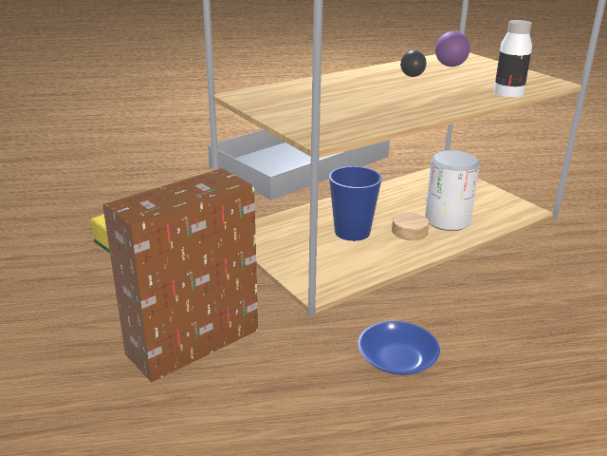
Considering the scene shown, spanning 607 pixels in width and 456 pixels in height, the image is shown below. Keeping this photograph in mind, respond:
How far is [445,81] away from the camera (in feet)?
3.308

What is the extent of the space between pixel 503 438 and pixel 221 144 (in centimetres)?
79.2

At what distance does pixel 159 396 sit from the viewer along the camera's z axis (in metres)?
0.725

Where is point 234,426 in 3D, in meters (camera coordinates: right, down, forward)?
(-0.072, 0.206, 0.689)

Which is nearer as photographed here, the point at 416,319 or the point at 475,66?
the point at 416,319

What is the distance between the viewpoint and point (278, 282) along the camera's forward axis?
916 millimetres

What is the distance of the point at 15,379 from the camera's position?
74.7 centimetres

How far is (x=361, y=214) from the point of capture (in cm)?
98.8

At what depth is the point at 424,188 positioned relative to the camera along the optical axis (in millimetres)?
1184

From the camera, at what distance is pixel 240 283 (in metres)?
0.777

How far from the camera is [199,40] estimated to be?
218.5 centimetres

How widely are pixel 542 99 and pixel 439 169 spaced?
0.175 metres

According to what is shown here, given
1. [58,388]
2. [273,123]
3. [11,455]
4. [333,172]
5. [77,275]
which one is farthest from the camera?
[333,172]

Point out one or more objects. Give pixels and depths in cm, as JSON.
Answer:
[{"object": "bottle", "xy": [514, 60], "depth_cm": 91.9}, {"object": "cylinder", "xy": [410, 226], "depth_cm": 101.5}]

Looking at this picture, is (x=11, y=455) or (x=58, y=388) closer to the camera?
(x=11, y=455)

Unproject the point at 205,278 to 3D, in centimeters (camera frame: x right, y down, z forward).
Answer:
(-11.0, 5.7, 73.8)

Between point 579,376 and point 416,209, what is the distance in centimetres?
42.3

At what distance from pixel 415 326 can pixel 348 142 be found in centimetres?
23.8
